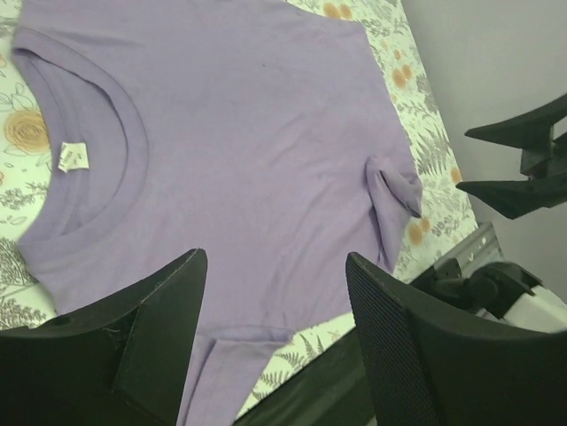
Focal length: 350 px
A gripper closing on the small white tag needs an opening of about 2.3 cm.
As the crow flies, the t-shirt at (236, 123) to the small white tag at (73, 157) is 18.9 cm.
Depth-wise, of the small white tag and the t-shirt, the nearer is the small white tag.
